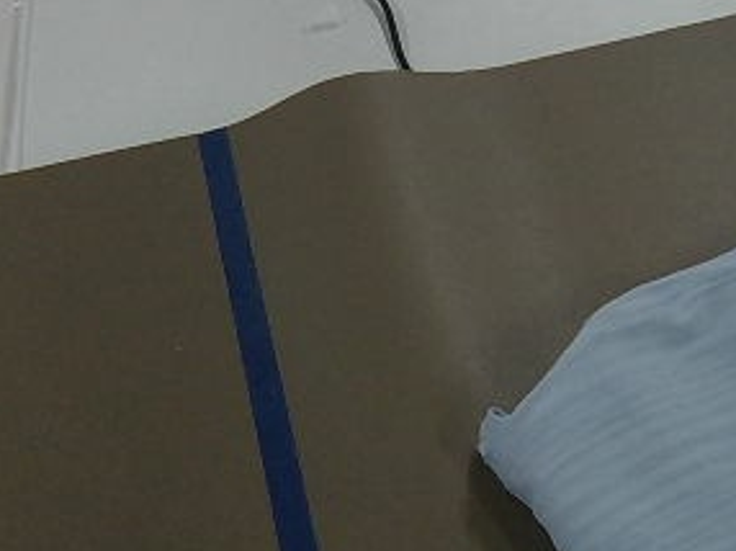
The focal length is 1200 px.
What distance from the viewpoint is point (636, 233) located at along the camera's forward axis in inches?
14.84

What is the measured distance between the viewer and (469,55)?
57.5 centimetres

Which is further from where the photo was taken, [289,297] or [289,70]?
[289,70]

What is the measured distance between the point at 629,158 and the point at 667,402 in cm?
10.4

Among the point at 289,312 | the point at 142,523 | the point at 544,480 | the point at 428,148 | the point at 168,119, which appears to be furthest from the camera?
the point at 168,119

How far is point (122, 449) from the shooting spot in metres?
0.348

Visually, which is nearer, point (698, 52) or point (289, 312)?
point (289, 312)

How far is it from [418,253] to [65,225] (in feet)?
0.373

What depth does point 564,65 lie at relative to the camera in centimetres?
41.8

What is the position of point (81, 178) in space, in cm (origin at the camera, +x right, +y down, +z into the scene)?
(-9.3, -3.2, 40.9)

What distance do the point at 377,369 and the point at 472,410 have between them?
0.031 metres

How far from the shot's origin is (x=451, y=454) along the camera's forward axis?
13.35 inches

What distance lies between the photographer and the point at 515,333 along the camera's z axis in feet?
1.180

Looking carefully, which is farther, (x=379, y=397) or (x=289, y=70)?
(x=289, y=70)

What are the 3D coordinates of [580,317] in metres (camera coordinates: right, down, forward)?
(0.065, 0.013, 0.361)

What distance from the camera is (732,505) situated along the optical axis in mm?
307

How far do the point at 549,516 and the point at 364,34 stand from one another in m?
0.339

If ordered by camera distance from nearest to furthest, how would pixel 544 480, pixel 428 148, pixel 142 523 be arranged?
pixel 544 480 → pixel 142 523 → pixel 428 148

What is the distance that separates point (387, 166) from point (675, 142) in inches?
3.83

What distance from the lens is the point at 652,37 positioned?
0.423 metres

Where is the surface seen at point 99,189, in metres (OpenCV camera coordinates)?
(-0.087, -0.028, 0.406)

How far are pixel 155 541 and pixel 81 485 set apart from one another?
2.9cm

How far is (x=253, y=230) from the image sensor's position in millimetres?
389
